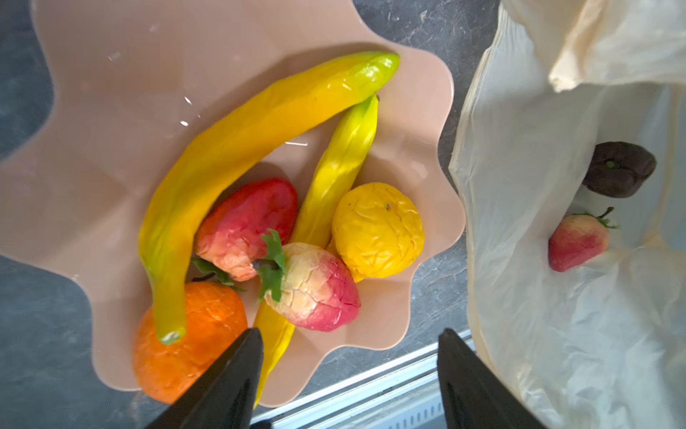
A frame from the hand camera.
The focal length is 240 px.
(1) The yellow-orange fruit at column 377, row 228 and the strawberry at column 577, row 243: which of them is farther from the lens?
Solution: the strawberry
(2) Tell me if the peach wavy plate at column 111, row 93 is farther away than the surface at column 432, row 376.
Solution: no
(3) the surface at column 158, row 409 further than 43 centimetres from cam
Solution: no
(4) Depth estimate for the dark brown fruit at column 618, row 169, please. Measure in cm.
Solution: around 27.6 centimetres
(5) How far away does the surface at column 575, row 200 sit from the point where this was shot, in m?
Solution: around 0.308 metres
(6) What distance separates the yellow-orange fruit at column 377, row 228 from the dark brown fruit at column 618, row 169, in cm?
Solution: around 32.7 centimetres
